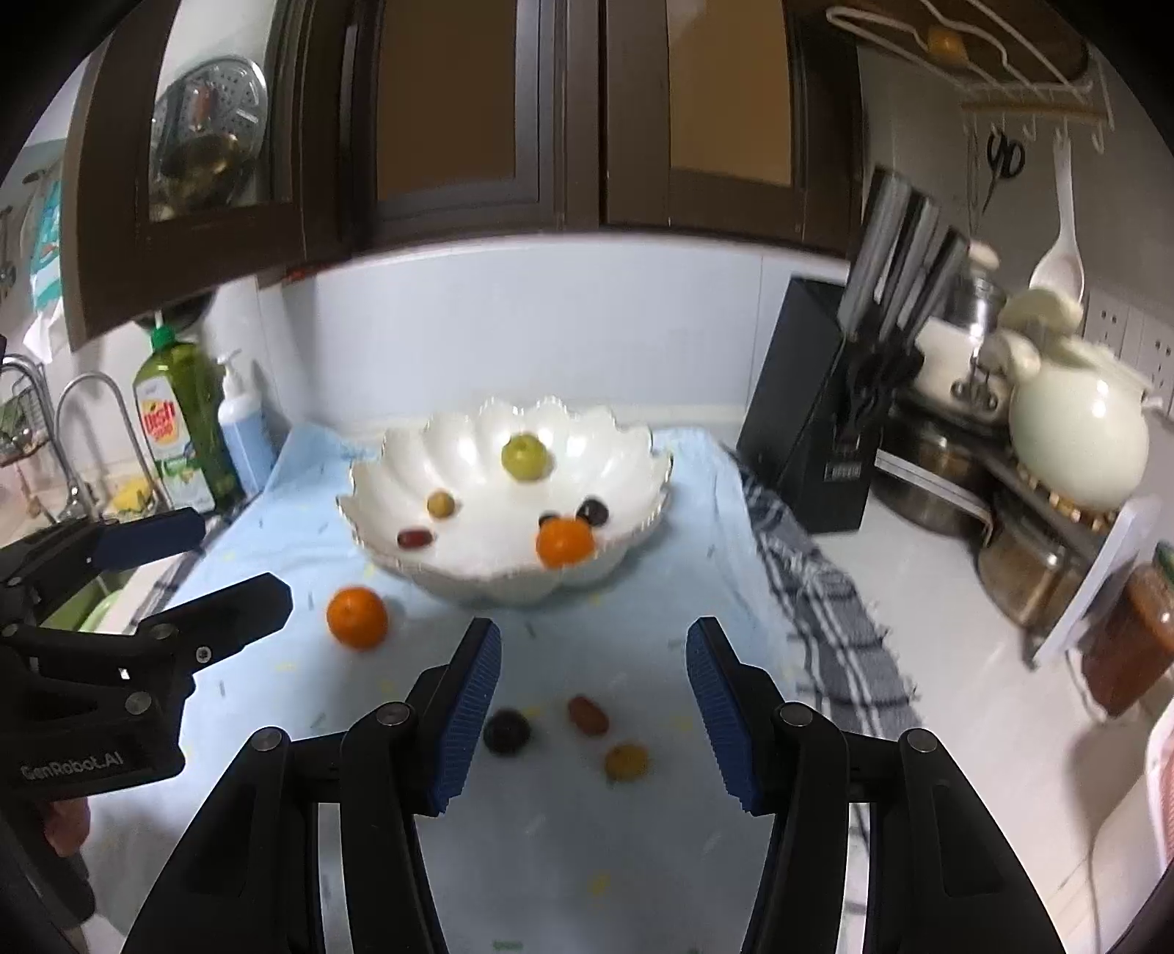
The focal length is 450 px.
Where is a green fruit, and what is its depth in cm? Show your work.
Pixel: (525, 457)
Edge pixels: (509, 438), (542, 479)
Size in pixels = sqrt((542 - 509)^2 + (479 - 438)^2) = 53 px
Physical size: about 5.3 cm
Distance = focal length * physical size / size in pixels = 450 * 5.3 / 53 = 45.0 cm
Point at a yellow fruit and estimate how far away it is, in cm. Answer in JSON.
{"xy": [626, 762], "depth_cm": 21.1}
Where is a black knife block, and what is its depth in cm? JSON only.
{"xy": [815, 412], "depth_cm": 34.5}
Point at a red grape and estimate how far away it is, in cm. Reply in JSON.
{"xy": [588, 714], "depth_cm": 24.2}
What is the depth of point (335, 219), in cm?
38.8
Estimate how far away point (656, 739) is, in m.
0.23
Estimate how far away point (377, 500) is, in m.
0.38
